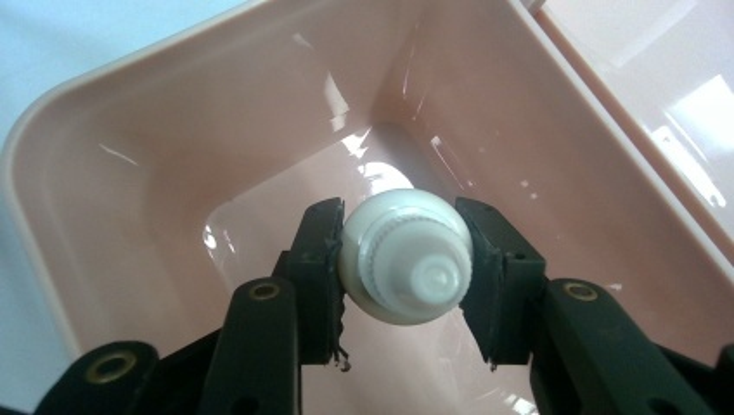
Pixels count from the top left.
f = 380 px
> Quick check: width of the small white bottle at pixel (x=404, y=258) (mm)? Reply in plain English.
Edge to edge, the small white bottle at pixel (x=404, y=258) spans 28mm.
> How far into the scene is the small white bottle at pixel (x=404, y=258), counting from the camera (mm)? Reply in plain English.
The range from the camera to the small white bottle at pixel (x=404, y=258) is 75mm.
